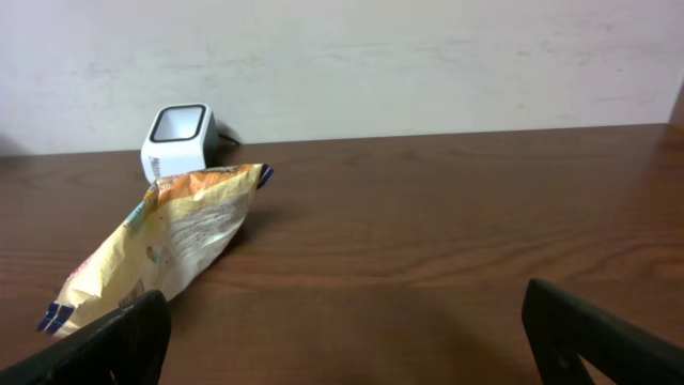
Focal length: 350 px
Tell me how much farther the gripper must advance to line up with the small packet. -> approximately 188 mm
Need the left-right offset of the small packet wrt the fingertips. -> left by 146 mm
